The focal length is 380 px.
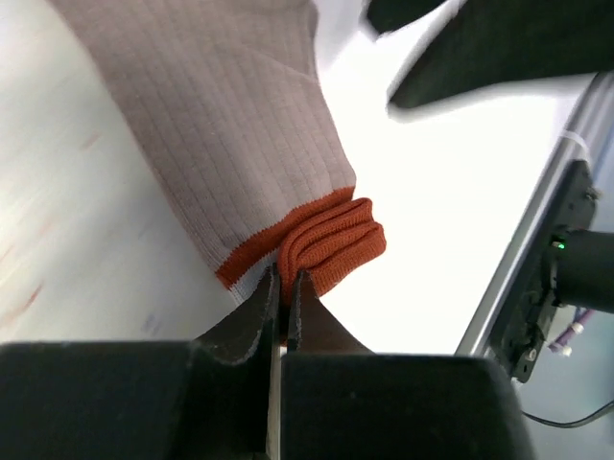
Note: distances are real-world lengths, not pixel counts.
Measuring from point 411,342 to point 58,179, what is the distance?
19.4 centimetres

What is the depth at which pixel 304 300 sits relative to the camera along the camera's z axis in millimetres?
107

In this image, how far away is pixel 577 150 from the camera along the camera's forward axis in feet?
1.128

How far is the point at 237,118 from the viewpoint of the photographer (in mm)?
141

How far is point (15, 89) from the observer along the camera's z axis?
0.102m

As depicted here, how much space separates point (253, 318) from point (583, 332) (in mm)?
458

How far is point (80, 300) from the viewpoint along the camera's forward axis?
0.380ft

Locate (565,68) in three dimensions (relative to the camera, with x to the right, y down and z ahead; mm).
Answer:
(68, -43, 96)

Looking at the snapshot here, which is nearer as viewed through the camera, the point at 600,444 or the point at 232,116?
the point at 232,116

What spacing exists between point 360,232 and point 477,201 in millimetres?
140

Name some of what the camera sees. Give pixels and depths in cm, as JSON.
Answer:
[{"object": "taupe-brown sock", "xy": [222, 126], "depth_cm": 13.7}]

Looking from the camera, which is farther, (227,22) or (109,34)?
(227,22)

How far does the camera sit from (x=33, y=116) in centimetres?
10.5

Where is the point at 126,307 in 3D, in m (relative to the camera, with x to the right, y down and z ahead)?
(-0.060, 0.025, 0.124)

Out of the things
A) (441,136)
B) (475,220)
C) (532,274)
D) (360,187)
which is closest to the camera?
(360,187)

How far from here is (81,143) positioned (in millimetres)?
112

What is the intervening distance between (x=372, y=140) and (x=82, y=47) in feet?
0.413

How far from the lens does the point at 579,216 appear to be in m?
0.341
